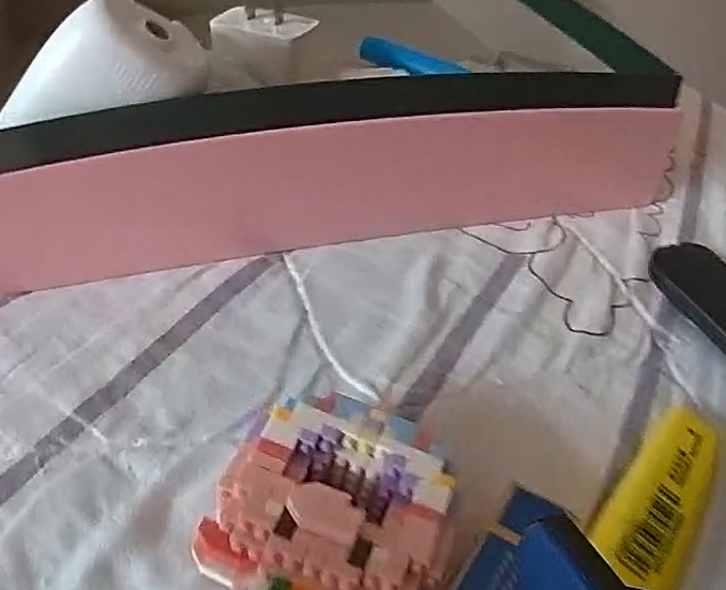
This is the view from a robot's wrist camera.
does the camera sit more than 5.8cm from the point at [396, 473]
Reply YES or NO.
YES
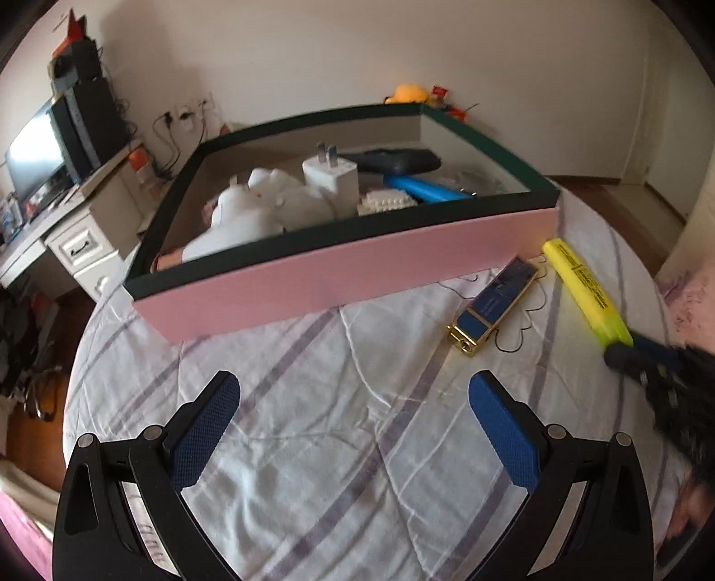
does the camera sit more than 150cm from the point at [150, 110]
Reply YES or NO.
NO
